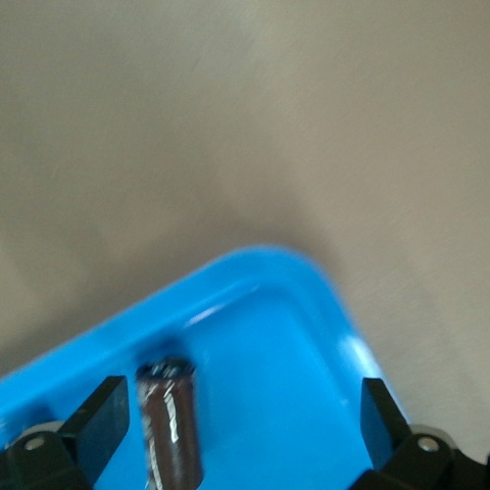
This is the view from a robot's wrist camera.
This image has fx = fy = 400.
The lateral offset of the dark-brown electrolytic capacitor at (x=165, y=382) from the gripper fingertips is 3.9 cm to the left.
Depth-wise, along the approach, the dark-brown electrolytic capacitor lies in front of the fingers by 2.4 cm.
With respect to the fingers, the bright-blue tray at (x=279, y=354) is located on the right.
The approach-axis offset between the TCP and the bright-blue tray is 4.6 cm.
